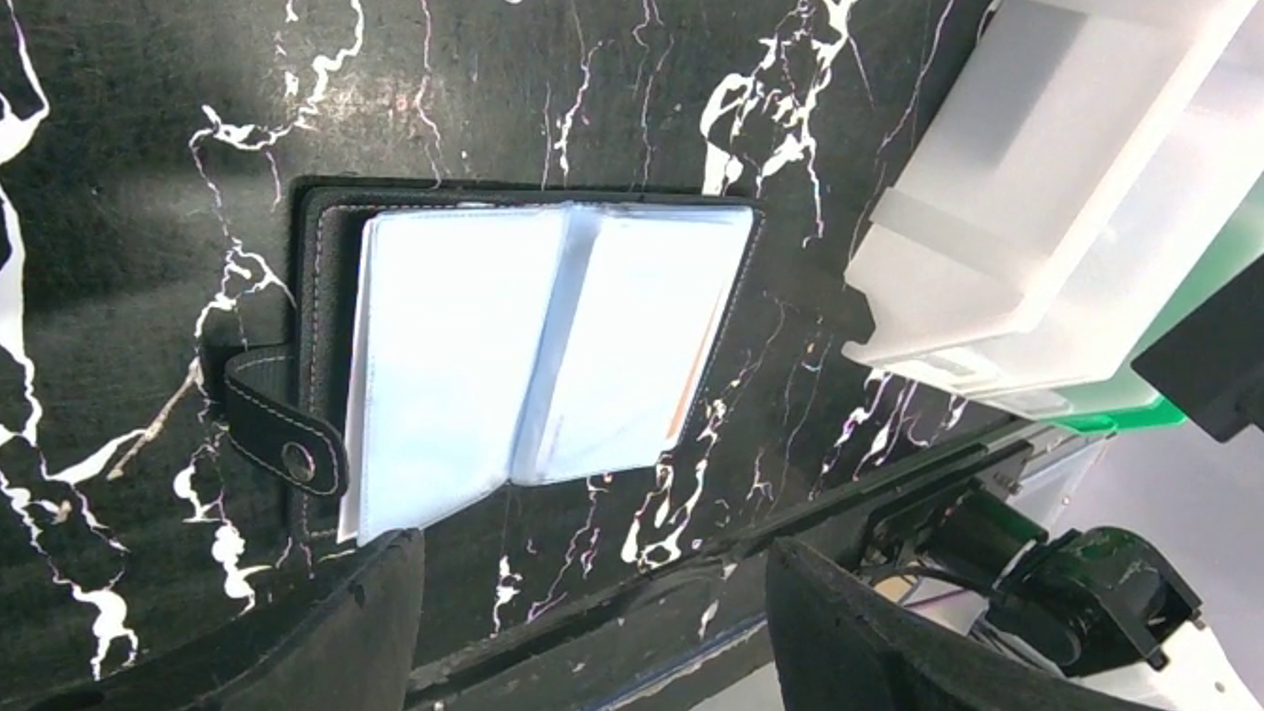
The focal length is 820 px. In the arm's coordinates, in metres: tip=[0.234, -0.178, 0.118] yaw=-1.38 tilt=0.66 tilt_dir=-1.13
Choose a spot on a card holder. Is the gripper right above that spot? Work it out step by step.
Card holder: pixel (285, 383)
Where the gripper would land: (378, 332)
Offset right in the image ≈ -0.022 m
Offset up in the image ≈ -0.011 m
Image right, in the arm's axes = (cos(yaw), sin(yaw)) = (cos(-1.38), sin(-1.38)) = (0.190, -0.982)
Image up, in the arm's axes = (-sin(yaw), cos(yaw)) = (0.982, 0.190)
Move = offset right × image right + offset up × image up = -0.022 × (0.190, -0.982) + (-0.011) × (0.982, 0.190) = (-0.015, 0.020) m
Target = tip + move = (0.234, -0.178) + (-0.015, 0.020) = (0.219, -0.158) m
Length of the move = √((-0.015)² + 0.020²) = 0.025 m
Lined up (within 0.02 m)? 0.025 ≥ 0.02, so no
